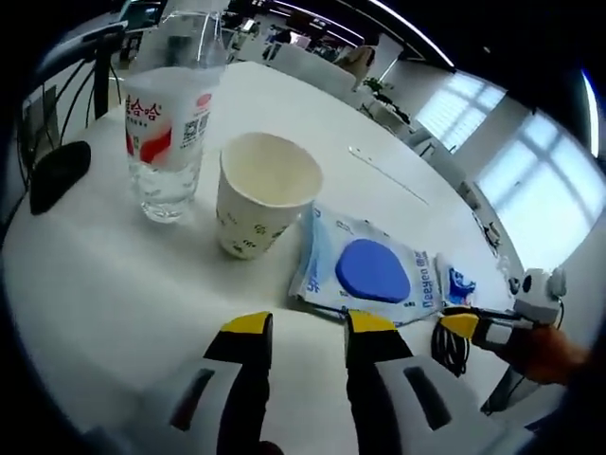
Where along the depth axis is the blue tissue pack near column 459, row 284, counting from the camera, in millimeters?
About 278 millimeters
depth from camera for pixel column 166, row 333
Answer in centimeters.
About 9.2 centimeters
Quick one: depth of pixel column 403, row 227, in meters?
About 0.327 meters
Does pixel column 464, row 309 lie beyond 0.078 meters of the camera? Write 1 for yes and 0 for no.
1
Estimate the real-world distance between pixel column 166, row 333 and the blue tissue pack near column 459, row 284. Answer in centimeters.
About 41.3 centimeters
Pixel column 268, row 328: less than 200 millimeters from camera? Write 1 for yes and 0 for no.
1
